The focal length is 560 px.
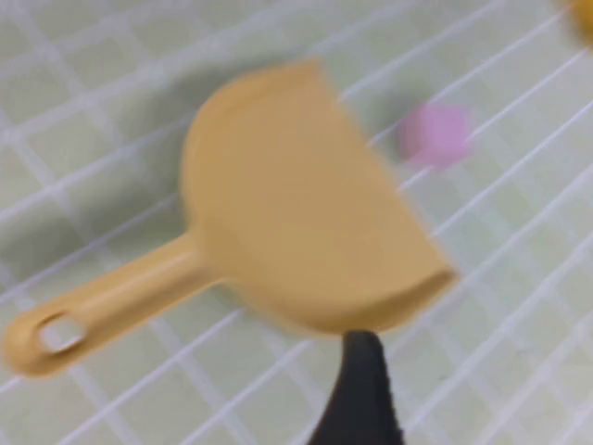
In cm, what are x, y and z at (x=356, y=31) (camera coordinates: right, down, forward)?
(4.9, -15.3, 43.3)

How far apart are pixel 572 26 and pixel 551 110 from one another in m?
0.10

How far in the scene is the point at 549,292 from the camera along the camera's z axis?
408 mm

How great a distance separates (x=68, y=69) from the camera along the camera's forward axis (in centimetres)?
35.8

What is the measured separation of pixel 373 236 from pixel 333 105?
3.99 inches

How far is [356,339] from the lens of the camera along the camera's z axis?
0.11 m

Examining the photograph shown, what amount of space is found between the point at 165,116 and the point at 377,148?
0.494 ft

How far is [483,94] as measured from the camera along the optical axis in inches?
17.62

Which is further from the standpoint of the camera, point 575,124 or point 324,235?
point 575,124

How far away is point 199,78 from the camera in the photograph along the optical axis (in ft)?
1.26

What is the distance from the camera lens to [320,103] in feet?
1.32

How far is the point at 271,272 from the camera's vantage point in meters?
0.36

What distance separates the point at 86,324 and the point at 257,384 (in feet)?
0.36

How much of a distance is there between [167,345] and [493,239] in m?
0.24

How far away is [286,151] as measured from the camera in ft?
1.26

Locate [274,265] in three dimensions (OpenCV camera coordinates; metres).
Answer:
(-0.012, 0.023, 0.359)

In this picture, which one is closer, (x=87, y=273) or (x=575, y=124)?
(x=87, y=273)

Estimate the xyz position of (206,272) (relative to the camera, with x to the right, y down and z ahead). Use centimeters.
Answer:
(-4.6, 2.2, 29.7)

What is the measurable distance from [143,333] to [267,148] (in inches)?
5.72

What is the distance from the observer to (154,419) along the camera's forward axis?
1.030 feet
